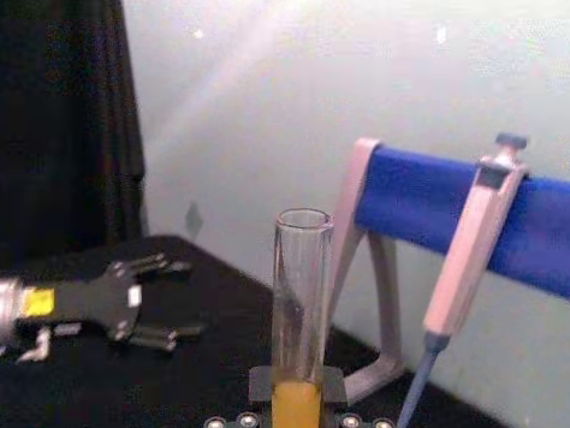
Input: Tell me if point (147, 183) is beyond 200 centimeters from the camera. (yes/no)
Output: No
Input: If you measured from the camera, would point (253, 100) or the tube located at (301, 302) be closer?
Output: tube located at (301, 302)
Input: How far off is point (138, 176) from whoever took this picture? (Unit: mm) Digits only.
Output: 1018
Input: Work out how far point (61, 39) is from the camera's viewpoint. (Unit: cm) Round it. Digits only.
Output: 91
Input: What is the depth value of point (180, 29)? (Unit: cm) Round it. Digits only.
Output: 80
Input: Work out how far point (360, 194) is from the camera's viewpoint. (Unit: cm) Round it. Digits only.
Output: 41
